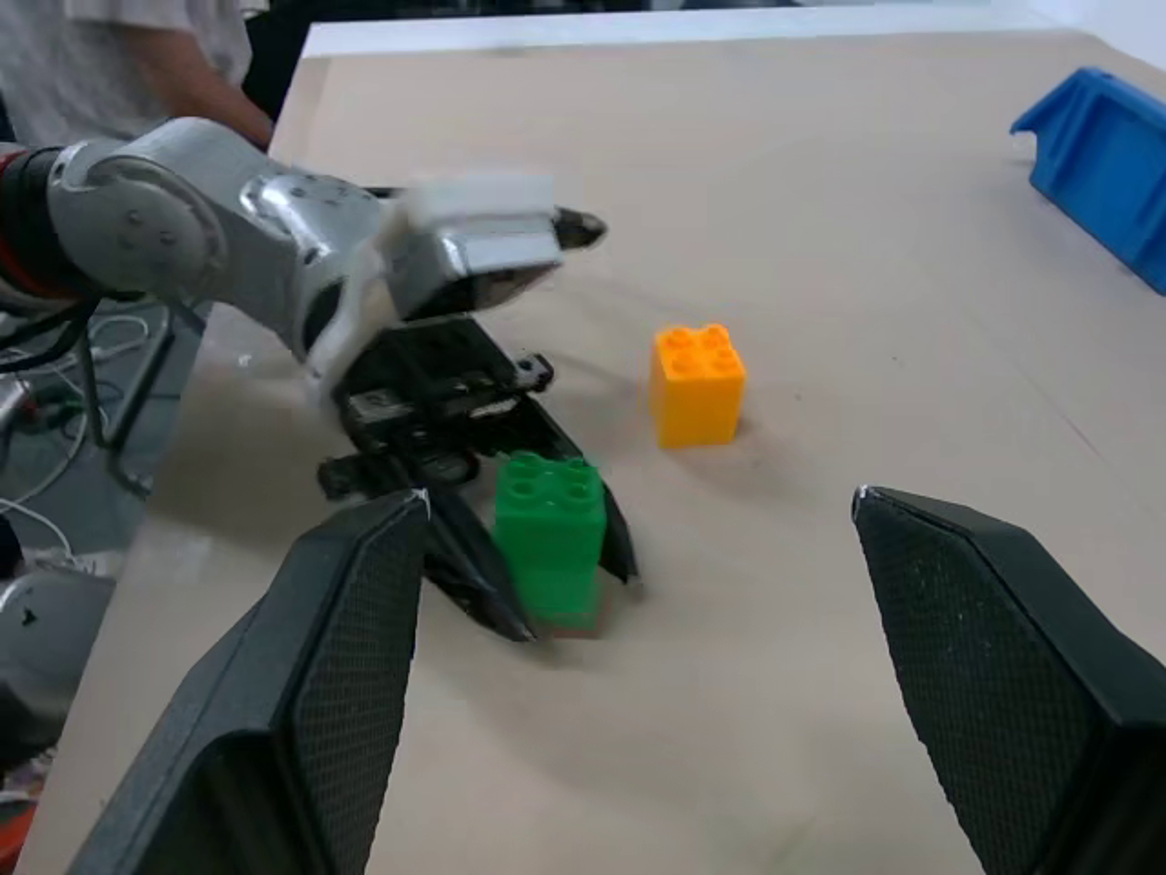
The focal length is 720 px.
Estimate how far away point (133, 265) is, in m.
0.26
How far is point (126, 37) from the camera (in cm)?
88.0
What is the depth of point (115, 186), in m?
0.24
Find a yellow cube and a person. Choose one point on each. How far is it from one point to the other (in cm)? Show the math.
Yellow cube: at (700, 385), depth: about 26.6 cm
Person: at (112, 57), depth: about 88.7 cm
Gap across the image: about 78.2 cm
Depth gap = 88.7 - 26.6 = 62.1 cm
Distance = sqrt(gap across the image^2 + depth gap^2) = sqrt(78.2^2 + 62.1^2) = 99.9 cm
